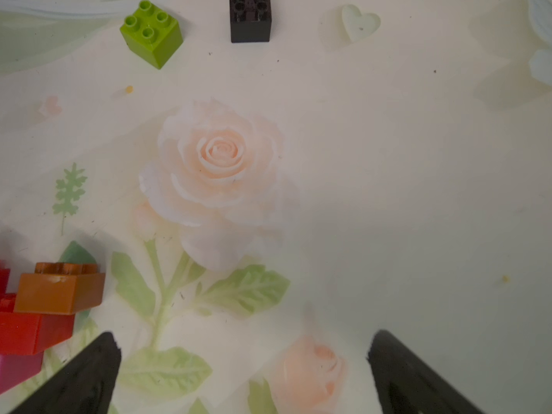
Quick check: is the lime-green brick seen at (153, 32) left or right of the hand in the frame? left
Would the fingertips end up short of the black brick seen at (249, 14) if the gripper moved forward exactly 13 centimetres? yes
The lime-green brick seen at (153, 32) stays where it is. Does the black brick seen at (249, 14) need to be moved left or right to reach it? left
